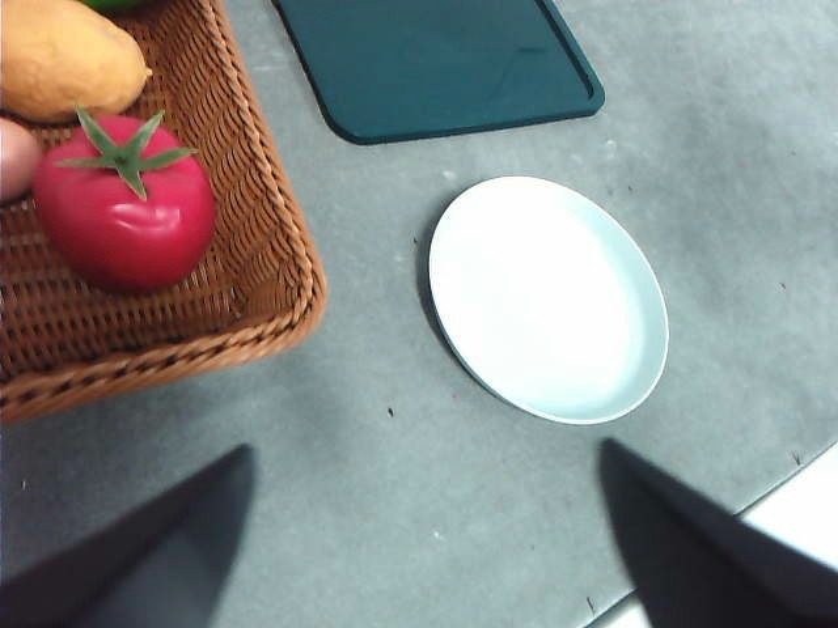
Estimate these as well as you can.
Of the two objects the brown egg and the tomato at [123, 195], which is at the greater distance from the gripper's fingertips?
A: the brown egg
B: the tomato
Answer:
A: the brown egg
Can you say whether moving the gripper left would take it toward the wicker basket at [76, 343]?
A: Yes
B: No
Answer:
A: Yes
Toward the tomato at [123, 195], does the wicker basket at [76, 343] need to move up or down in the image?
A: down
B: up
Answer:
B: up
After the gripper moves 7.1 centimeters in its pointing direction, are the fingertips beyond the point level with the wicker basket at [76, 343]?
A: Yes
B: No
Answer:
B: No
